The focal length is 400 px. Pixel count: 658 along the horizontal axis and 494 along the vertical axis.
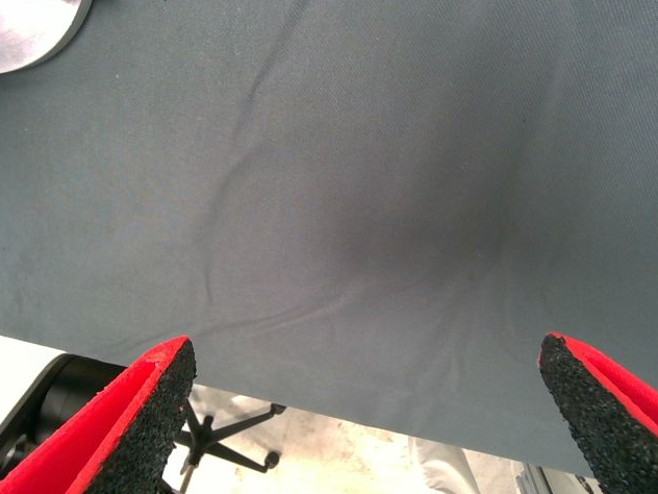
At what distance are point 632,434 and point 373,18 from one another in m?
0.163

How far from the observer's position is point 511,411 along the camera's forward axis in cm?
27.2

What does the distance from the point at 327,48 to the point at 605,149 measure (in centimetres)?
13.5

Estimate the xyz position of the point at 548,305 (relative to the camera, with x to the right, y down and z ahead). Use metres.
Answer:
(0.126, 0.034, 0.228)

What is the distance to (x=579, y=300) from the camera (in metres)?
0.225

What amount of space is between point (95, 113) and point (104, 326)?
0.454ft

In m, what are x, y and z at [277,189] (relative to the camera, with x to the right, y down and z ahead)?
(-0.026, -0.029, 0.205)

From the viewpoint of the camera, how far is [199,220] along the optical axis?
216 mm

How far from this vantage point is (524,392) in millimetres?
263

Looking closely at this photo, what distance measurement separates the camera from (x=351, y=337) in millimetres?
250

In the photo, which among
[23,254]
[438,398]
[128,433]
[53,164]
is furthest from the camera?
[438,398]

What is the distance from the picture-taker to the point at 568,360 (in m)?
0.086

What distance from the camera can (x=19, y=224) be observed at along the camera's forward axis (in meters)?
0.224

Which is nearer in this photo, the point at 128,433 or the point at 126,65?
the point at 128,433

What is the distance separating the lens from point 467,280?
0.224 meters

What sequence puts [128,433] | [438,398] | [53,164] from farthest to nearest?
1. [438,398]
2. [53,164]
3. [128,433]

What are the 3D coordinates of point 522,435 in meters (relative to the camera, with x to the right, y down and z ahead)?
(0.139, 0.135, 0.283)

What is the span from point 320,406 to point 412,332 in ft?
0.304

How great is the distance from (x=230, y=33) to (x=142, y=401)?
15.5 cm

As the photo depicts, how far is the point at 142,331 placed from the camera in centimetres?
25.9

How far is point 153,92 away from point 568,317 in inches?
9.91

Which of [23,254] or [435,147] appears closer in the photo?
[435,147]

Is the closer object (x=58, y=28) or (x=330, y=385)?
(x=58, y=28)
